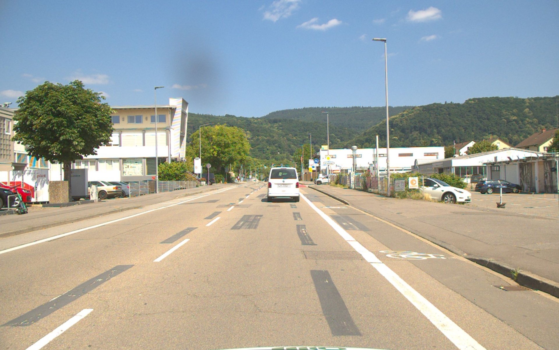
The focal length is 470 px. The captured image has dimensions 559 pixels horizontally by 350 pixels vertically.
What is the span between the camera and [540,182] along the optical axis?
47.7 meters

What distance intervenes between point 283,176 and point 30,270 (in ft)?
63.7

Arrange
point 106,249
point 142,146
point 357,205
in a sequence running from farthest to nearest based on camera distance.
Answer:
point 142,146 > point 357,205 > point 106,249

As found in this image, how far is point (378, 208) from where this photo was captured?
2098 centimetres

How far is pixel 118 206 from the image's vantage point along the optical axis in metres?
26.5

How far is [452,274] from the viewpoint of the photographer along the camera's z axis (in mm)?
7649

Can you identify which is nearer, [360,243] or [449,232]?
[360,243]

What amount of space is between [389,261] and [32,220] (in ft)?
45.0

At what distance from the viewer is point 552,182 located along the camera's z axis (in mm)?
45567

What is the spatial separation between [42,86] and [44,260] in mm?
20697

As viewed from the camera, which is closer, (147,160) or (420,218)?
(420,218)

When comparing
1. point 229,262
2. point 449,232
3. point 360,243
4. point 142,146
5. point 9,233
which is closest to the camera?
point 229,262

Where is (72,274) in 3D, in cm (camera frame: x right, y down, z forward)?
(-335, 154, 743)

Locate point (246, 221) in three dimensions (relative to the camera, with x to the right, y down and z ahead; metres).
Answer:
(-1.25, 1.56, 15.56)

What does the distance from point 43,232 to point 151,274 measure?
9.57 m

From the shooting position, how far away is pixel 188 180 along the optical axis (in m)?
58.8

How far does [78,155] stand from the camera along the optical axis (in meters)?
27.7

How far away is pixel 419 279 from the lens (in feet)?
23.2

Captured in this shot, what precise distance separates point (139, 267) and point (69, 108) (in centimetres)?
2033

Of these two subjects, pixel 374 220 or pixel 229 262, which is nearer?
pixel 229 262

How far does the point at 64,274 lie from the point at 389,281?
5.13 m

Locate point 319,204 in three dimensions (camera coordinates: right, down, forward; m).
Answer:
(1.87, 1.63, 24.74)

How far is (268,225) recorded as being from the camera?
14.3 meters
